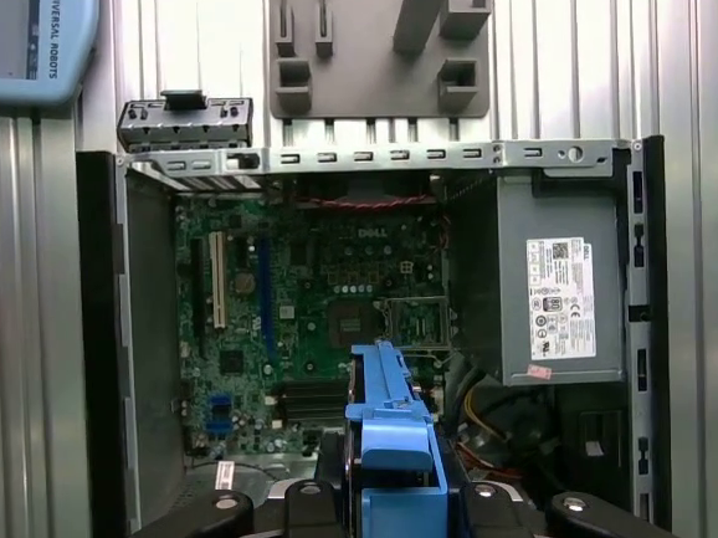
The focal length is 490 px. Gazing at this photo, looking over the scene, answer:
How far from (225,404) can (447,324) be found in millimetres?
212

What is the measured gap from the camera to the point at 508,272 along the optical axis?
1.030 ft

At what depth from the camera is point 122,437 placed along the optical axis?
0.972 feet

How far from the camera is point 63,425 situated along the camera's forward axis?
1.518 feet

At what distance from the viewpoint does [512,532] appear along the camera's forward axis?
3.73 inches

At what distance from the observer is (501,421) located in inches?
18.25

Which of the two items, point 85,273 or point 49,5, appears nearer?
point 85,273

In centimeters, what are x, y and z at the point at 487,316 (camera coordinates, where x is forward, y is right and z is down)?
(34.4, 9.0, 3.3)

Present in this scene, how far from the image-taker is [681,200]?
0.480 meters

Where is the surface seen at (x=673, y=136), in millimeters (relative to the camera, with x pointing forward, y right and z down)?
(479, 308, -130)

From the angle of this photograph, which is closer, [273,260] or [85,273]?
[85,273]

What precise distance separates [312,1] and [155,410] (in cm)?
38.5

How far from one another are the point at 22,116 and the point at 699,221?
0.660 m

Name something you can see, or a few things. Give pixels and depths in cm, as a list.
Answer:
- power supply (516,273): 31.4 cm
- white sticker (562,298): 31.5 cm

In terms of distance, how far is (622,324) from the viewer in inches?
12.40

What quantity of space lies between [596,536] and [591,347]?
9.49 inches

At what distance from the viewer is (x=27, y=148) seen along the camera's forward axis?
45.6cm

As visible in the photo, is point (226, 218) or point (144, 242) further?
point (226, 218)
